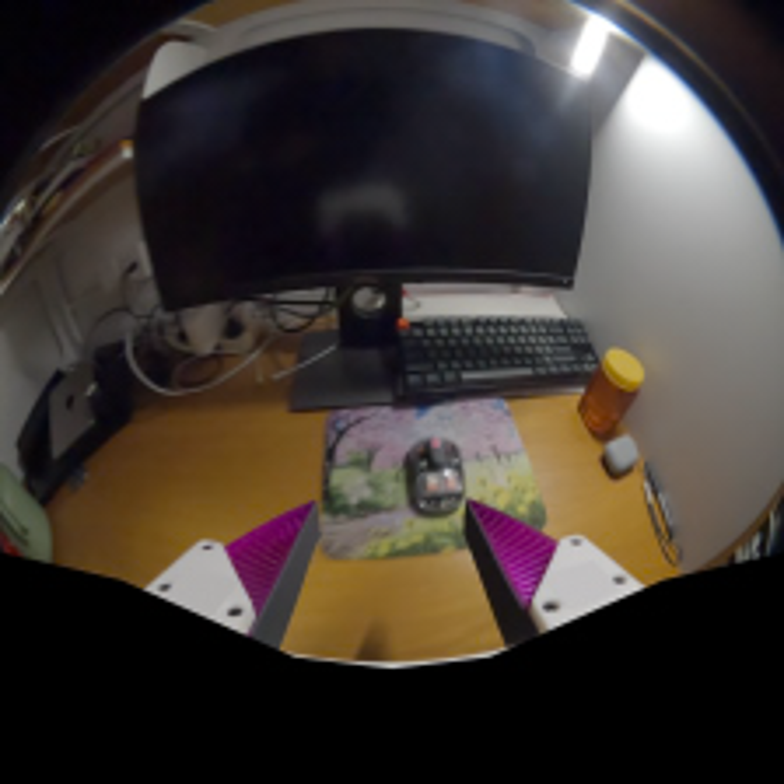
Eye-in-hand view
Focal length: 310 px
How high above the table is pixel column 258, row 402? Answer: around 0.0 centimeters
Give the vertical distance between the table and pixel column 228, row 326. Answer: around 4.4 centimeters
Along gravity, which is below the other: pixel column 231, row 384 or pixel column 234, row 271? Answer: pixel column 231, row 384
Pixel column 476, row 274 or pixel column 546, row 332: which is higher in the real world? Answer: pixel column 476, row 274
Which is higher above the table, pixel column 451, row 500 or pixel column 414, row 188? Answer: pixel column 414, row 188
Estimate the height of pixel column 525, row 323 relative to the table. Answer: around 7.3 centimeters
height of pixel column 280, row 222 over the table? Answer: around 26.3 centimeters
